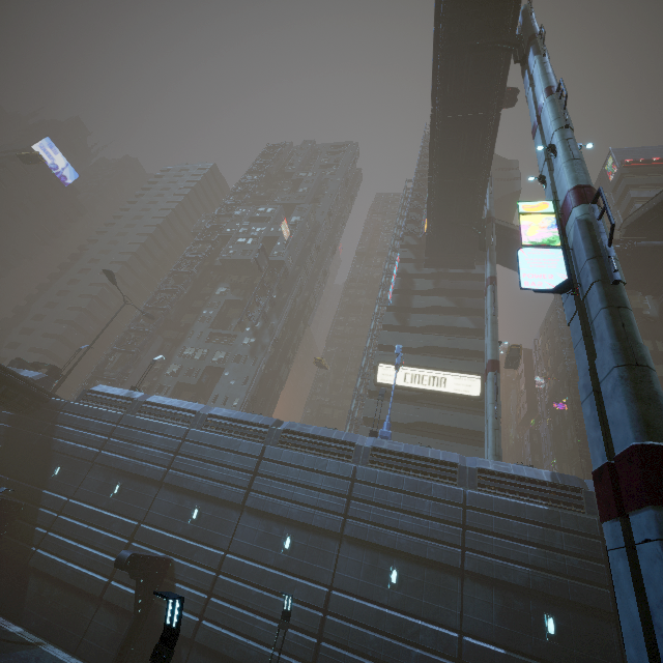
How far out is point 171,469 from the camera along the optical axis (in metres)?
21.7

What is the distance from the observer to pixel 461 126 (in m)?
30.0

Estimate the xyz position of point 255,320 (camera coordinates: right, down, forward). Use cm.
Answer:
(-1036, -148, 4512)

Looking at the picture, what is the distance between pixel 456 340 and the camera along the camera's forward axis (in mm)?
36906

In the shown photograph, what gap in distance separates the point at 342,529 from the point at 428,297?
30.2 metres

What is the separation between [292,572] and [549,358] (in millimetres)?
47851

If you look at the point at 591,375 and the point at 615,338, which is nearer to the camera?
the point at 615,338

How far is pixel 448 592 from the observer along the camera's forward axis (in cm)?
1542

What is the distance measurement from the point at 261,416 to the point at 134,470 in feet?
28.9

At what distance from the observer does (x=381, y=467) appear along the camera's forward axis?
769 inches

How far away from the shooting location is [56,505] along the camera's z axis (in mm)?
21484

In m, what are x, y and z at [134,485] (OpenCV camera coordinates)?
(-12.82, 9.99, 21.53)

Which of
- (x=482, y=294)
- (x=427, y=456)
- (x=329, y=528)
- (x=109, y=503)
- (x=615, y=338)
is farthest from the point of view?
(x=482, y=294)

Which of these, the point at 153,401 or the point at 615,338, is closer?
the point at 615,338

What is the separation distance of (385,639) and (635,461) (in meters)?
14.4

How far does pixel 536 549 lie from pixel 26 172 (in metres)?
108

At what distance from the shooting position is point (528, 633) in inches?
556

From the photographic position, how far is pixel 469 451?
97.2 feet

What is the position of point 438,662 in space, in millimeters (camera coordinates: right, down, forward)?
(4510, 13924, 13945)

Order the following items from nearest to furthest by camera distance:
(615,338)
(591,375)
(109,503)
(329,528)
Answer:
(615,338) < (591,375) < (329,528) < (109,503)

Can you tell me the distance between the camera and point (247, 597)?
1658cm

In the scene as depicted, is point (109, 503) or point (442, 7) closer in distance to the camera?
point (109, 503)

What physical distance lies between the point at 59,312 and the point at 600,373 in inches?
2944
